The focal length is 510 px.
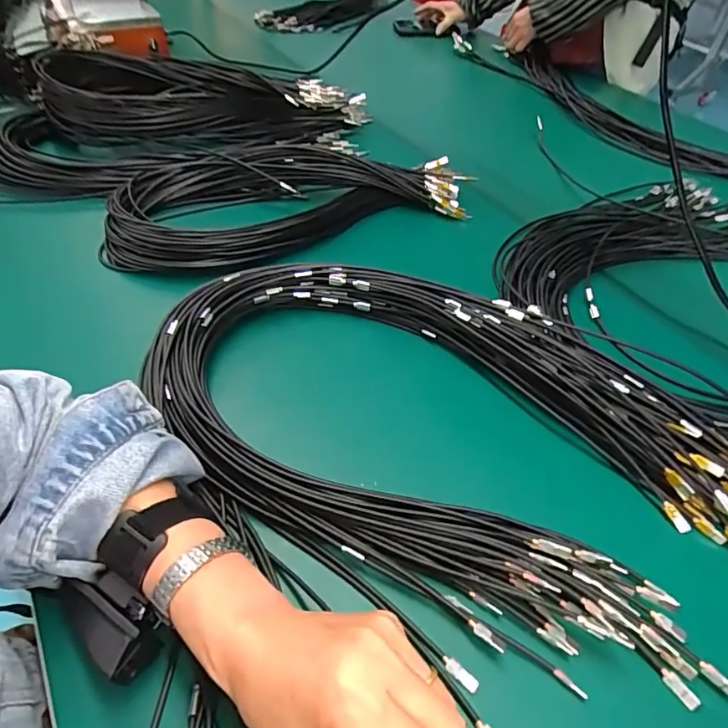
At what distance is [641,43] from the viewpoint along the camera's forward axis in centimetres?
109.0

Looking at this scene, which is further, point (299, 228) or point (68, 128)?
point (68, 128)

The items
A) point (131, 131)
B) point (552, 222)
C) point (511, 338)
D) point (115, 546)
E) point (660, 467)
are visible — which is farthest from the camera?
point (131, 131)

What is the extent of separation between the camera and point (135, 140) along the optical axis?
2.490ft

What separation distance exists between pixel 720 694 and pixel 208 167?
0.737 metres

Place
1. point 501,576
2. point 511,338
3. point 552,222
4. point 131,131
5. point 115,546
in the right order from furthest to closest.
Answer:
point 131,131
point 552,222
point 511,338
point 501,576
point 115,546

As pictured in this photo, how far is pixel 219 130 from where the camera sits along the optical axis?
80.7 centimetres

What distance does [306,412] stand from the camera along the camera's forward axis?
561 millimetres

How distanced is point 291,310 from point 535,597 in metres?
0.346

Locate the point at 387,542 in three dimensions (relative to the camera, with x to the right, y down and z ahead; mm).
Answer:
(16, 124, 356)

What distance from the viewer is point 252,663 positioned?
23.6 centimetres

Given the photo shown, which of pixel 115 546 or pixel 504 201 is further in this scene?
pixel 504 201

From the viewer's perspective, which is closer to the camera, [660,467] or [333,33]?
[660,467]

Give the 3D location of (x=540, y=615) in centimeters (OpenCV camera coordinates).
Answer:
(11.6, 16.5, 33.6)

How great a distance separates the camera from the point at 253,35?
4.471ft

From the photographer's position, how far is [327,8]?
1376 mm

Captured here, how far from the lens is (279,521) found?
371mm

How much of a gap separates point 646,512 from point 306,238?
45.4 cm

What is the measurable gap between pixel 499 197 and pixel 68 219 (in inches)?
22.62

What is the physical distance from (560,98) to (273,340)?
2.786 ft

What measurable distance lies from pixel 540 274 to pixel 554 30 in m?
0.846

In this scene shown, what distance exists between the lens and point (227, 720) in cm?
29.2

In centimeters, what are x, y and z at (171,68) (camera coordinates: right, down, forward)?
(-32.0, -49.3, 85.3)
